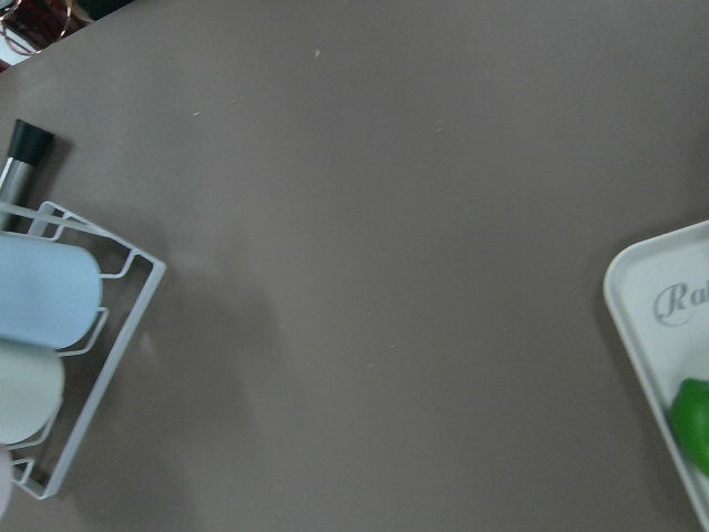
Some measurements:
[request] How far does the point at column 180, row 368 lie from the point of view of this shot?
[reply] Roughly 43.3 centimetres
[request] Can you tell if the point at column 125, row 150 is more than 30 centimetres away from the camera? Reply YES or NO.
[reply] YES
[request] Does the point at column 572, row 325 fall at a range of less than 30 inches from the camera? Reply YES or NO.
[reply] YES
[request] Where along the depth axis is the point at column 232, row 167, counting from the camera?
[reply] Roughly 44.3 centimetres
